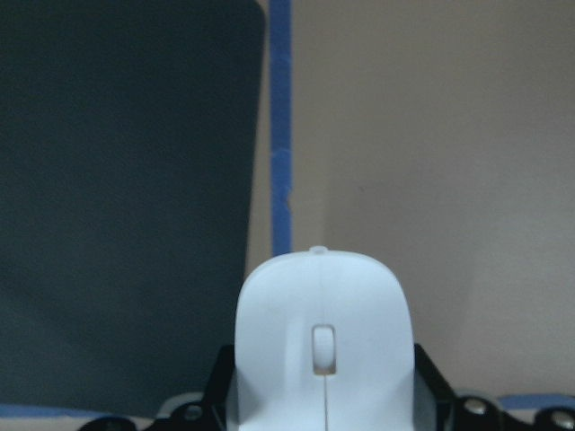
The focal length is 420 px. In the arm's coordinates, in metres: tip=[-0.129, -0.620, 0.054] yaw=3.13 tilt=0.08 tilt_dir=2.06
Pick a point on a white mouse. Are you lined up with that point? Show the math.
White mouse: at (324, 338)
Spot straight below the gripper: (321, 368)
Offset right in the picture ≈ -0.001 m
Offset up in the picture ≈ 0.023 m
Picture right, in the arm's axes = (cos(yaw), sin(yaw)) = (cos(3.13), sin(3.13)) = (-1.000, 0.012)
Picture up, in the arm's axes = (-sin(yaw), cos(yaw)) = (-0.012, -1.000)
Move = offset right × picture right + offset up × picture up = -0.001 × (-1.000, 0.012) + 0.023 × (-0.012, -1.000) = (0.001, -0.023) m
New position = tip + move = (-0.129, -0.620) + (0.001, -0.023) = (-0.128, -0.643) m
Length of the move = √(0.001² + (-0.023)²) = 0.023 m
Lined up (within 0.02 m)? 0.023 ≥ 0.02, so no
